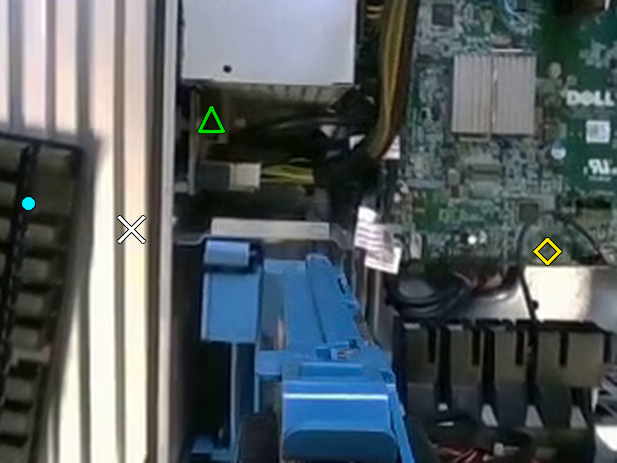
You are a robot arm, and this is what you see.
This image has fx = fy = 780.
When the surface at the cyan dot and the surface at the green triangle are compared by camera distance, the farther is the surface at the cyan dot.
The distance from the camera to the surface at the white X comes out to 17.8 in.
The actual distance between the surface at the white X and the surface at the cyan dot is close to 2.4 in.
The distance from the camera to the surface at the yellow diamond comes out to 17.3 in.
